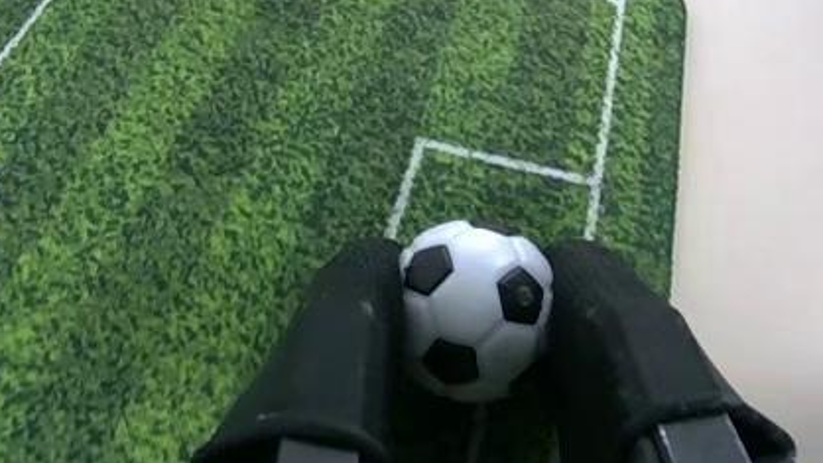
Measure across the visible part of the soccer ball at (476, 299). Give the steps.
True size ≈ 2.1 cm
Opposite edges: (476, 227), (476, 402)
Apparent size = 402 − 227 = 175 px
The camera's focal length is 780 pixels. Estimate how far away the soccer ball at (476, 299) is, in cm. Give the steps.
Depth = focal length × true size ÷ apparent size = 780 × 2.1 ÷ 175 = 9.4 cm
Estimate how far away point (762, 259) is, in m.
0.114
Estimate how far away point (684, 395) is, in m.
0.065
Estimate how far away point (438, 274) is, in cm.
9.1
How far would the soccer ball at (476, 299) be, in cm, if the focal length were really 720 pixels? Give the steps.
Depth = focal length × true size ÷ apparent size = 720 × 2.1 ÷ 175 = 8.6 cm
